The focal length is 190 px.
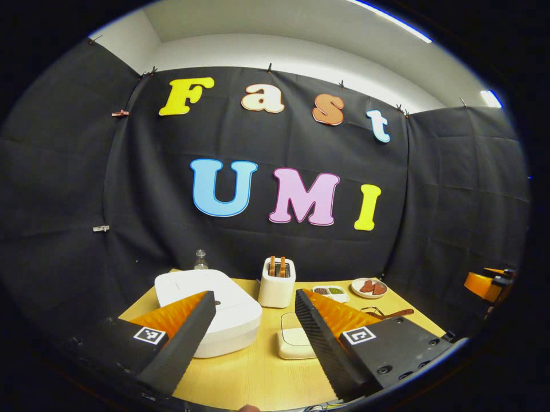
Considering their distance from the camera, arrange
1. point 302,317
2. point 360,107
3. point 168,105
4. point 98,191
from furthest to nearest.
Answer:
point 360,107 > point 168,105 > point 98,191 > point 302,317

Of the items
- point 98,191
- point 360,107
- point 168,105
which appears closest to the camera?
point 98,191

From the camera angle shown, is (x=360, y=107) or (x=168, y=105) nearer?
(x=168, y=105)

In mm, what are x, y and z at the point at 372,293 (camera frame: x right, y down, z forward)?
(488, 467, 699)

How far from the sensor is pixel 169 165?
0.800 meters

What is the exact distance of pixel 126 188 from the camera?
29.55 inches

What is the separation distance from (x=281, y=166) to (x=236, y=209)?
12.60 inches

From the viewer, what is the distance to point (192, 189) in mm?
826

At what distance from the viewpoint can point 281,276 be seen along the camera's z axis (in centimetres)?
62.1

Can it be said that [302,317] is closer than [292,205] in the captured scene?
Yes

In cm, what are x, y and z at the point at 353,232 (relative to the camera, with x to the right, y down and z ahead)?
(41.8, 15.5, 89.4)

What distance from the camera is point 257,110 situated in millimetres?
836

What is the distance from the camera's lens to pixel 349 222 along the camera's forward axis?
0.892 metres

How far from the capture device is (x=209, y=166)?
2.720 ft

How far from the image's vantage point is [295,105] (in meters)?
0.849

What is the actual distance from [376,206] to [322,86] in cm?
85.3

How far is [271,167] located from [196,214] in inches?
17.66

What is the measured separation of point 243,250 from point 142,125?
0.976m

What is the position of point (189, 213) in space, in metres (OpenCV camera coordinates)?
(-0.417, 0.042, 0.831)

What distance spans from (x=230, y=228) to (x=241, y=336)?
60.8 cm

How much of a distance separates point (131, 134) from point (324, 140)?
1.069 metres

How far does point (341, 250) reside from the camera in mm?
893

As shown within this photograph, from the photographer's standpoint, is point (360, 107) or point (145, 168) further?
point (360, 107)
